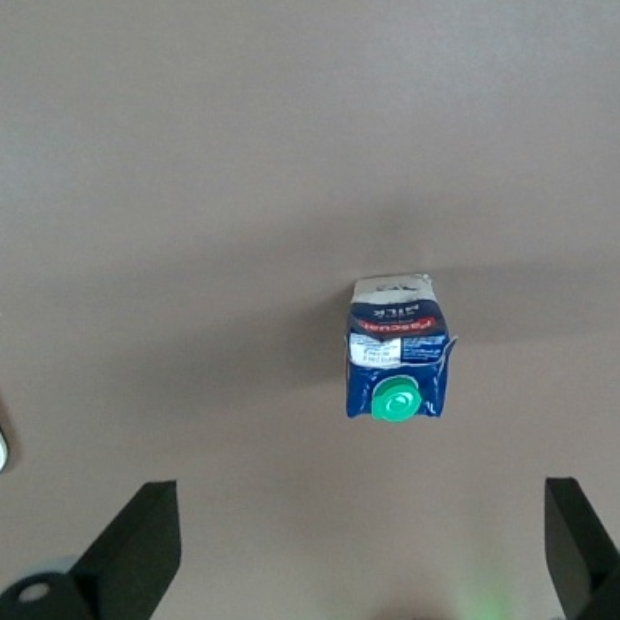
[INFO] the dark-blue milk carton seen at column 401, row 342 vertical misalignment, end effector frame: Down 23 mm.
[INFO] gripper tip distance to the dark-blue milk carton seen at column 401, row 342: 256 mm.
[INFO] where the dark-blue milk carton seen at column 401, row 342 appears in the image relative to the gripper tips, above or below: Above.
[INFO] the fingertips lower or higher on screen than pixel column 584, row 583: Higher.
